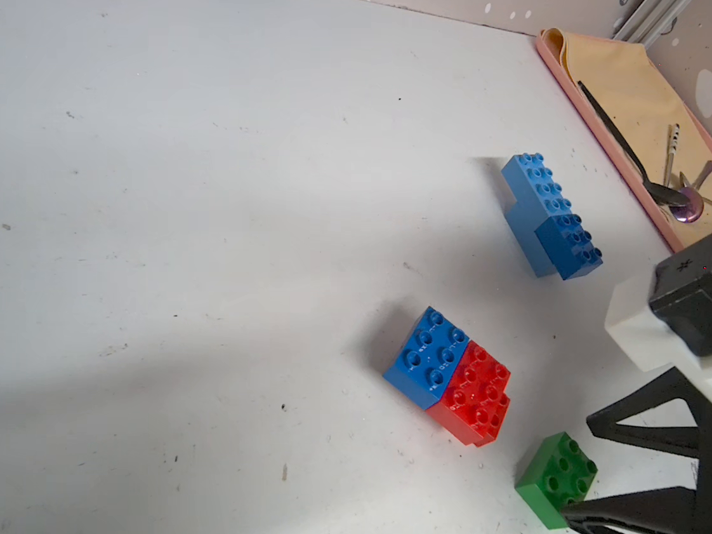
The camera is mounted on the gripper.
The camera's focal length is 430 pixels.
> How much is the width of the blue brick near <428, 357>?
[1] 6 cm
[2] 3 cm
2
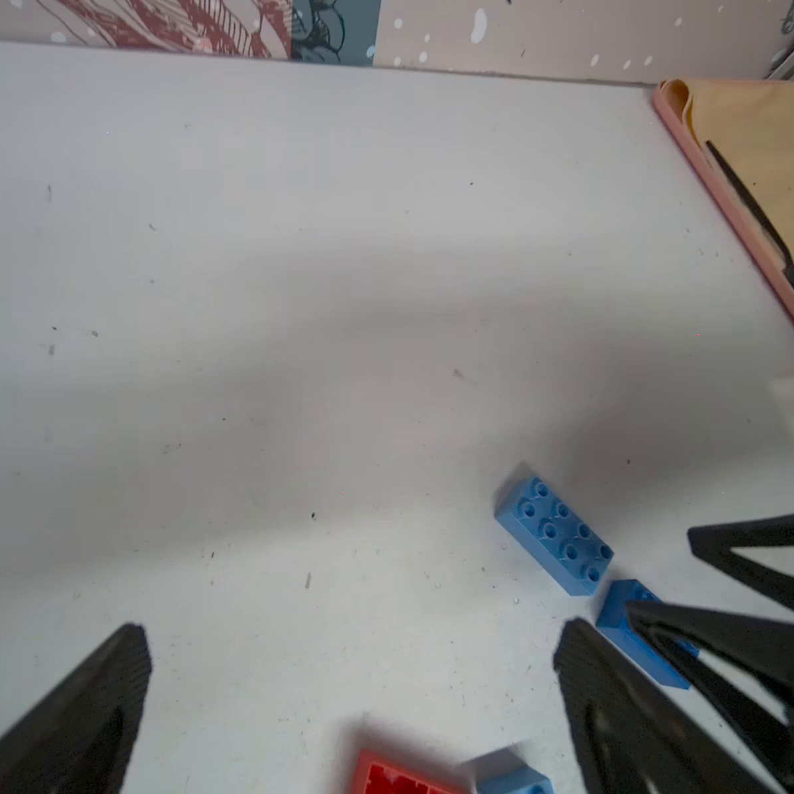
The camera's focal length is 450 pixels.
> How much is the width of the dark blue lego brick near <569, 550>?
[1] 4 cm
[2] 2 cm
1
